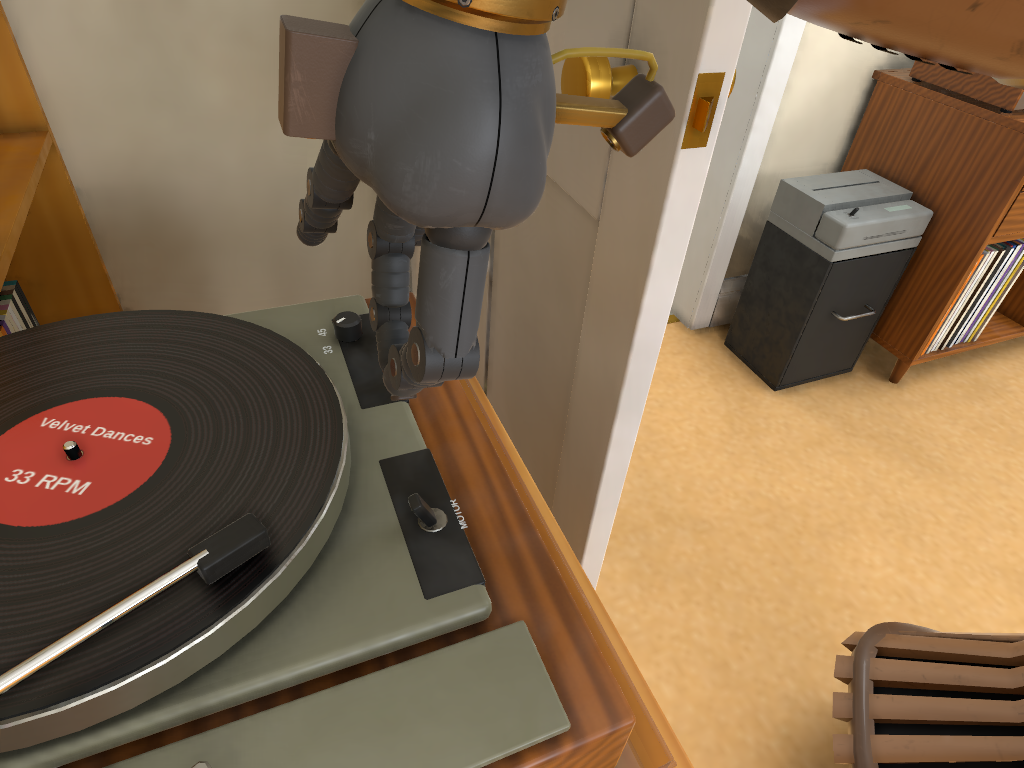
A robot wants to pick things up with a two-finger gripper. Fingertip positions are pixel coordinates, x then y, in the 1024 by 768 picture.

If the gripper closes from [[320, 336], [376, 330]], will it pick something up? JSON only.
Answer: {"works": true}

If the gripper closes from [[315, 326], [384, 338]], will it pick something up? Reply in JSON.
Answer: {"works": true}

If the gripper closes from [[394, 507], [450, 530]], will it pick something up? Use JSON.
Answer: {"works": true}

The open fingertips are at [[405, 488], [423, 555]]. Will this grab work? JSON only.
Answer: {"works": true}

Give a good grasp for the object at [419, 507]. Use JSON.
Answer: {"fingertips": [[420, 543], [427, 499]]}

